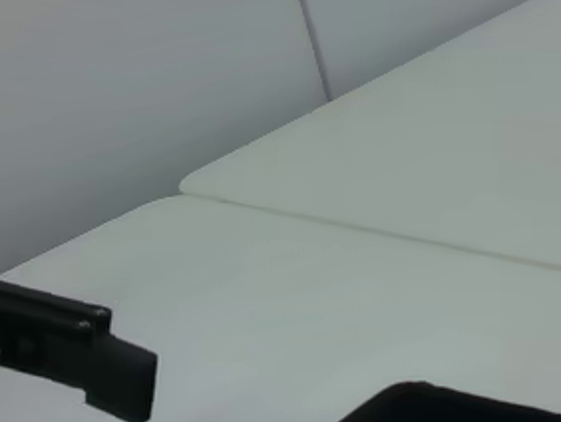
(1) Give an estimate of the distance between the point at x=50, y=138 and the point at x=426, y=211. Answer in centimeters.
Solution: 30.9 cm
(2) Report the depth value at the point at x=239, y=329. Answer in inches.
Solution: 24.4 in
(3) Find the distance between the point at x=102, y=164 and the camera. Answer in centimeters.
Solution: 89.5 cm
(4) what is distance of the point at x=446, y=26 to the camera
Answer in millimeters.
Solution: 1061 mm
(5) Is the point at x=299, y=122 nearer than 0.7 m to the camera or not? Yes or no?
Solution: no
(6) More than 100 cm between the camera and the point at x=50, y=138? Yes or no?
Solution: no
